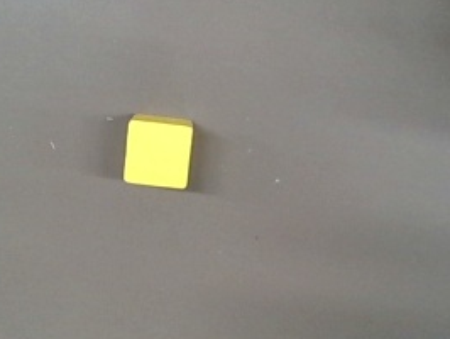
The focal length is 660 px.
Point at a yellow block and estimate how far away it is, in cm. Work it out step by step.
Position in the image: (159, 155)
Edges: (154, 187), (161, 118)
Size in pixels = sqrt((161 - 154)^2 + (187 - 118)^2) = 69 px
Actual size ≈ 5.4 cm
Distance = focal length * actual size / size in pixels = 660 * 5.4 / 69 = 51.7 cm
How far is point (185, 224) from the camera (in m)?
0.571
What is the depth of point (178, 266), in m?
0.577
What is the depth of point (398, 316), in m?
0.582
